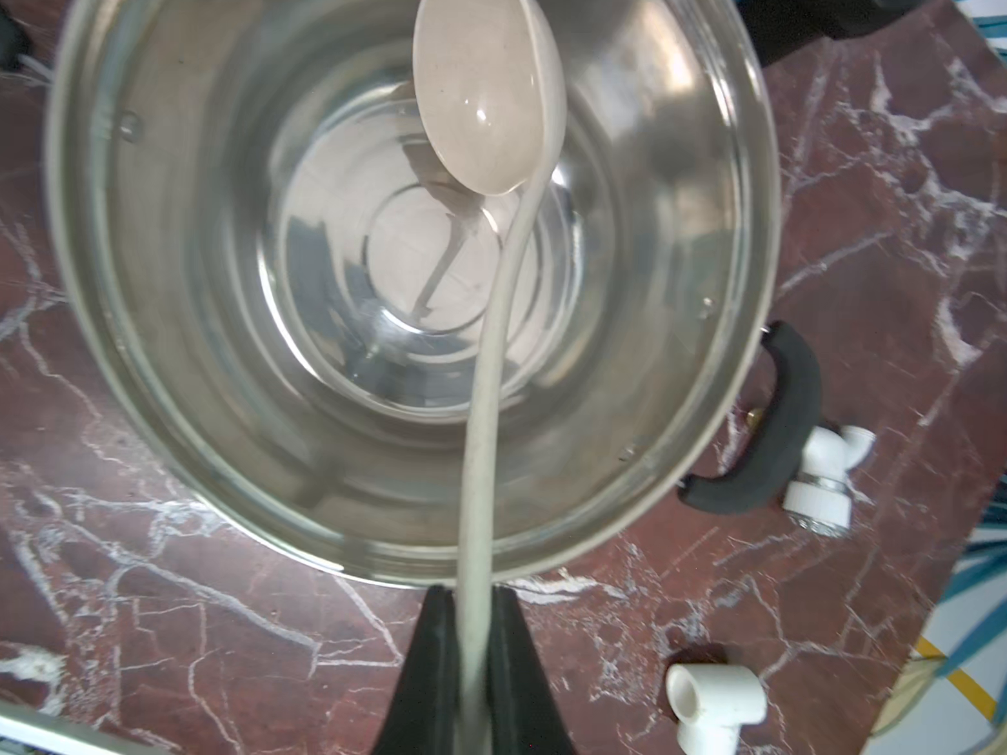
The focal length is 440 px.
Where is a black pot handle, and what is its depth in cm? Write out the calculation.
Pixel: (735, 492)
Opposite edges: (718, 512), (810, 349)
Size in the image = √((810 - 718)² + (512 - 349)²) = 187 px
True size ≈ 7.8 cm
Depth = focal length × true size / size in the image = 440 × 7.8 / 187 = 18.4 cm
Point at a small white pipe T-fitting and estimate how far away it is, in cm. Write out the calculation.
Pixel: (718, 699)
Opposite edges: (673, 709), (766, 709)
Size in the image = 766 - 673 = 93 px
True size ≈ 6.7 cm
Depth = focal length × true size / size in the image = 440 × 6.7 / 93 = 31.7 cm
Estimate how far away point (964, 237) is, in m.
0.364
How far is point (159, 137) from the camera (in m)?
0.161
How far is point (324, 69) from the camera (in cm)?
22.1
